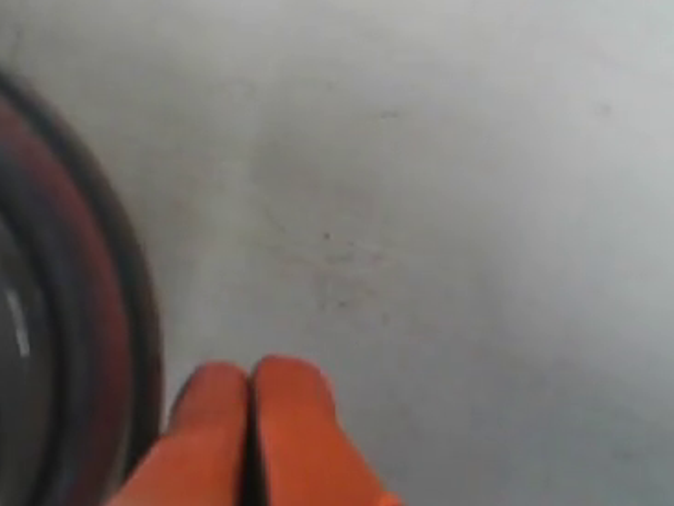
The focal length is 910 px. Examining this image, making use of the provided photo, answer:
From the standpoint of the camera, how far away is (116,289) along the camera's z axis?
161 millimetres

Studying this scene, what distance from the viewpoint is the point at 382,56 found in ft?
0.464

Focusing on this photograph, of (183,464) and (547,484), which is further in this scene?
(547,484)

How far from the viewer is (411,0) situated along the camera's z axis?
0.453ft

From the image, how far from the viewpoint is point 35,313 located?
159 mm

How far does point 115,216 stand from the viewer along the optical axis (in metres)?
0.160

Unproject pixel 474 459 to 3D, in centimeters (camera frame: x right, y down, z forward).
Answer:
(2.2, 3.4, 15.5)

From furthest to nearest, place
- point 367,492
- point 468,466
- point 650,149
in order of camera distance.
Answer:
point 468,466, point 650,149, point 367,492

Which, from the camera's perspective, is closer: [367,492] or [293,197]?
[367,492]

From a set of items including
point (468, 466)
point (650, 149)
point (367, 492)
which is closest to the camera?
point (367, 492)

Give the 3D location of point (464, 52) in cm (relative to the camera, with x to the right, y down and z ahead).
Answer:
(1.9, -3.0, 13.8)

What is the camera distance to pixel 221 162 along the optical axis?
0.502ft

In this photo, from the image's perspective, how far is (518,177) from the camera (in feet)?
0.462

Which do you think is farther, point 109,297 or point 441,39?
point 109,297

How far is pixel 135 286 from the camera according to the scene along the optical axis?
162mm

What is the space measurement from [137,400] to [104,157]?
4.5 centimetres

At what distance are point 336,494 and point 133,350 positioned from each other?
0.086 metres

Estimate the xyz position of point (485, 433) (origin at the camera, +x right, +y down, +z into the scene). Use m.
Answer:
(0.024, 0.029, 0.153)

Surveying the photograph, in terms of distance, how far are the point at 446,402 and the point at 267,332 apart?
0.032 meters

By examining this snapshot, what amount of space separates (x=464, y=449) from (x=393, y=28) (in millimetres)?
70

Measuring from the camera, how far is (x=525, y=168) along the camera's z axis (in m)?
0.140

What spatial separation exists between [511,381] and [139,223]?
0.225ft

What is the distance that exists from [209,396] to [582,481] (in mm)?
74
